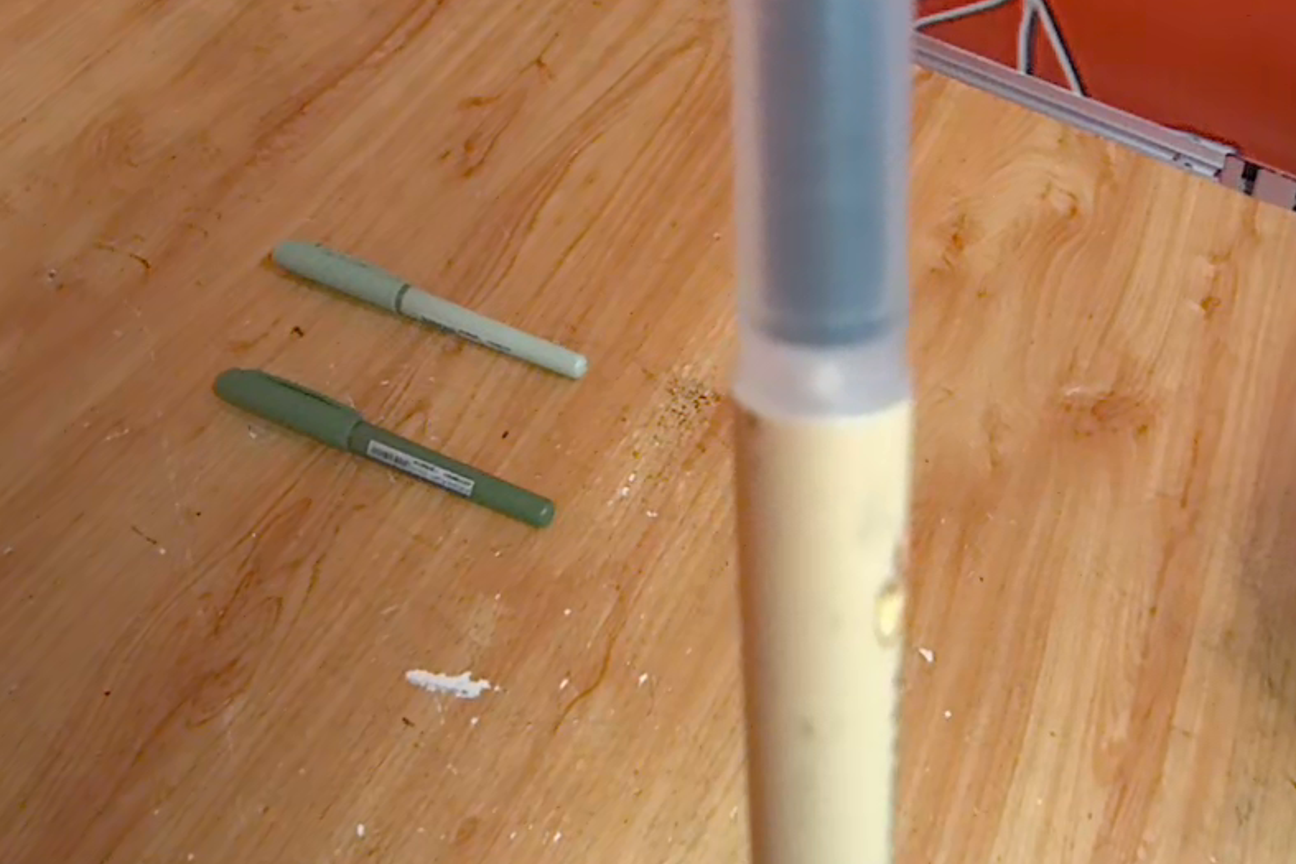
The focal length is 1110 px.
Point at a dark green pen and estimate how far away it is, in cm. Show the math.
Location: (267, 395)
Opposite edges: (220, 376), (552, 513)
Size in the image = sqrt((552 - 220)^2 + (513 - 376)^2) = 359 px
Actual size ≈ 14.3 cm
Distance = focal length * actual size / size in the image = 1110 * 14.3 / 359 = 44.2 cm
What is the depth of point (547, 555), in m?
0.412
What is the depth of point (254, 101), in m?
0.527
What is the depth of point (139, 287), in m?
0.460
